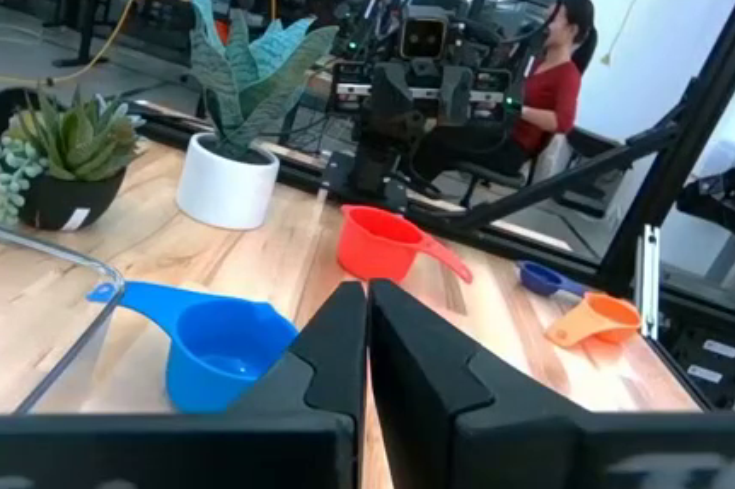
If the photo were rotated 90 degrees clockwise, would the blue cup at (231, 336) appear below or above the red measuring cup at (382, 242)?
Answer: Above.
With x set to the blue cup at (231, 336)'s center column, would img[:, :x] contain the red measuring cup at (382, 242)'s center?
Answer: No.
